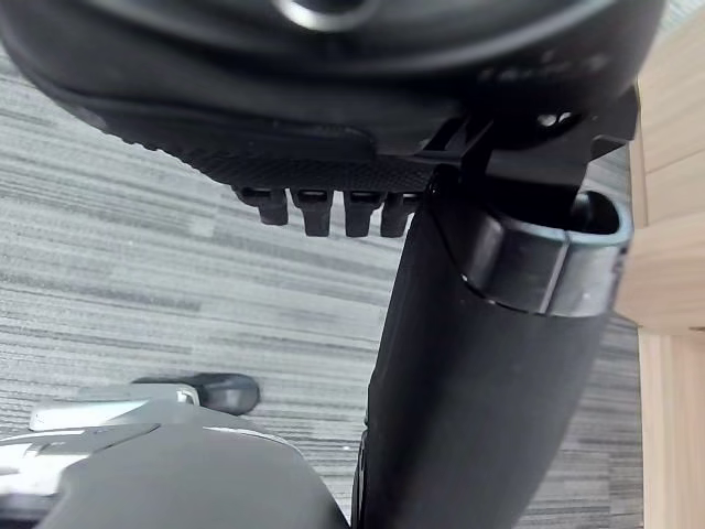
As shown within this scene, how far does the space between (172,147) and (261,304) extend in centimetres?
54.5

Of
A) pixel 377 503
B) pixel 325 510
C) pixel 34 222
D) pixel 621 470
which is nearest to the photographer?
pixel 377 503

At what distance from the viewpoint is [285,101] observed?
0.139 ft

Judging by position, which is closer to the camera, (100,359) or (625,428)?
(100,359)

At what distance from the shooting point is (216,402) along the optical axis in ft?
1.672

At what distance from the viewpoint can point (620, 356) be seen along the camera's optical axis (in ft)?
2.793

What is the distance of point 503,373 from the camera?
0.154ft

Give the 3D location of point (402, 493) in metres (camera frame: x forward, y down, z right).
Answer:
(0.060, 0.039, 0.007)

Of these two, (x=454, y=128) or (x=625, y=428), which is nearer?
(x=454, y=128)

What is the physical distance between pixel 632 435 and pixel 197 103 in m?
1.127

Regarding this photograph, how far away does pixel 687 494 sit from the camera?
78.4 cm

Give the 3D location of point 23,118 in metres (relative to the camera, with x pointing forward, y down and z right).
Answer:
(0.496, -0.249, -0.524)

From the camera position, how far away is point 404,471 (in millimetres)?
58

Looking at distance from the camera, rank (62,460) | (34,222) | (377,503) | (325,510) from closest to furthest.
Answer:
(377,503)
(325,510)
(62,460)
(34,222)

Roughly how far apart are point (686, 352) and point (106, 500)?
1.177 meters

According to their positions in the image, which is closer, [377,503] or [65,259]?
[377,503]

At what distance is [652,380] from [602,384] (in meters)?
0.154

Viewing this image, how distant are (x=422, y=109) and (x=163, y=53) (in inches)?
1.22

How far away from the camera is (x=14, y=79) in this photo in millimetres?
499

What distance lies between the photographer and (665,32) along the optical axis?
0.948 metres

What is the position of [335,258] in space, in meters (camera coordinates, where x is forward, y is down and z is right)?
(0.634, -0.043, -0.058)

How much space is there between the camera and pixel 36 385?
46.0cm

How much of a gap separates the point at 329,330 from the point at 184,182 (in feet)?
1.168
